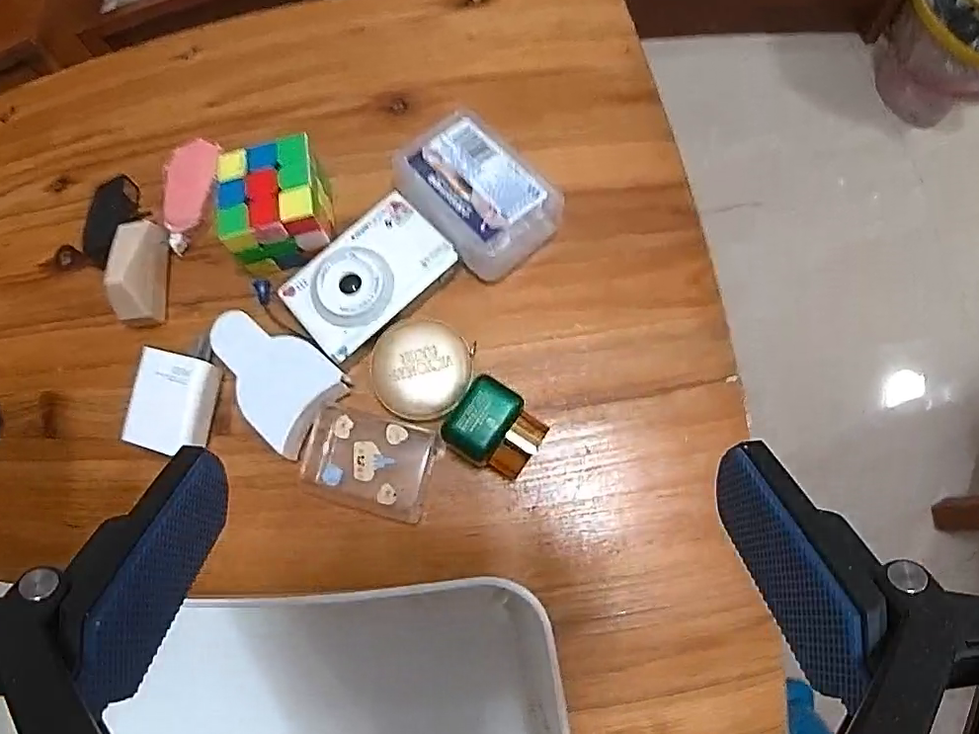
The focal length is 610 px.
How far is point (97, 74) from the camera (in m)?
0.42
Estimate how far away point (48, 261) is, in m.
0.35
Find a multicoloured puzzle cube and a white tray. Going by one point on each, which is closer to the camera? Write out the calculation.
Multicoloured puzzle cube: pixel (276, 204), depth ≈ 29.5 cm
White tray: pixel (368, 726), depth ≈ 24.1 cm
Compare the depths: 24.1 < 29.5
Closer: white tray
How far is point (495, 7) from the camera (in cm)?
40.9
